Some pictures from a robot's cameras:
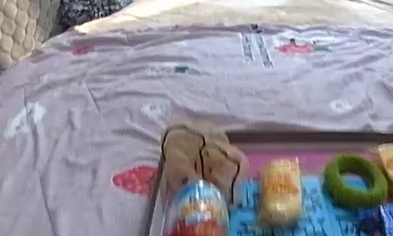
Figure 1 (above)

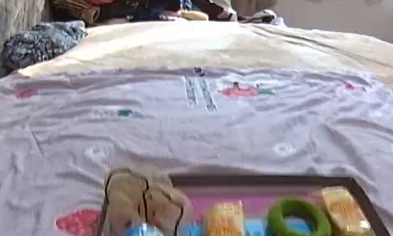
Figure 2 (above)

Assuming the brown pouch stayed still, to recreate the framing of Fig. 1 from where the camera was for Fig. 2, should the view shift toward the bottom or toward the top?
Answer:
toward the bottom
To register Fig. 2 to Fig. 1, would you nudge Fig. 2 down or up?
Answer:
up
